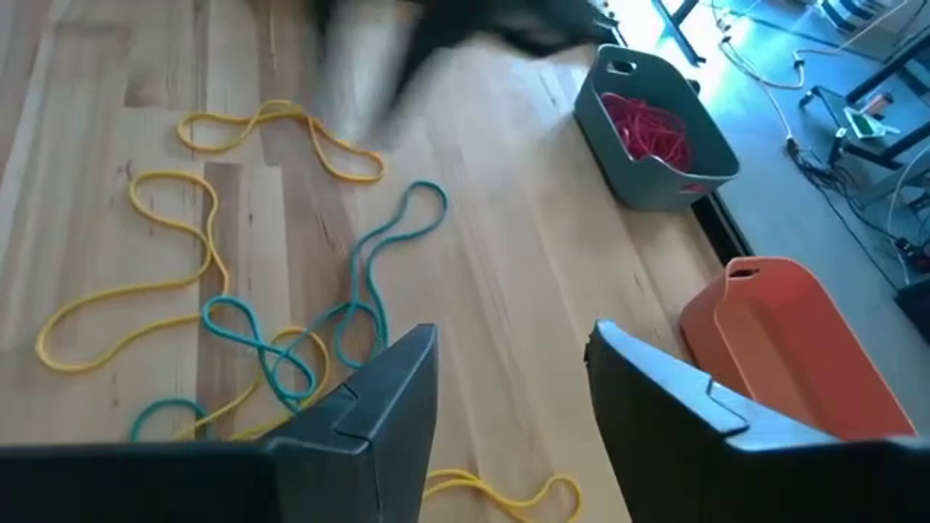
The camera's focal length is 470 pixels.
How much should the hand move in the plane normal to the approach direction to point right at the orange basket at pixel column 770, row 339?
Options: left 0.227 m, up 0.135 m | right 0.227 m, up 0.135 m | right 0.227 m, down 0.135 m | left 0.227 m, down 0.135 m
right 0.227 m, down 0.135 m
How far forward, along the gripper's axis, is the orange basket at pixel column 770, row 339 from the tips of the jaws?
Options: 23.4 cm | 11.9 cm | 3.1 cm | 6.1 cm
23.4 cm
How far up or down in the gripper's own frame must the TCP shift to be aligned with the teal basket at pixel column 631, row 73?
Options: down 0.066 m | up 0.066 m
up 0.066 m
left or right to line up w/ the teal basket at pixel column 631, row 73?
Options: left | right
right
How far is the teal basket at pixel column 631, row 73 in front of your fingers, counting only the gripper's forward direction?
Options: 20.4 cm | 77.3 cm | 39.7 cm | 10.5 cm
39.7 cm
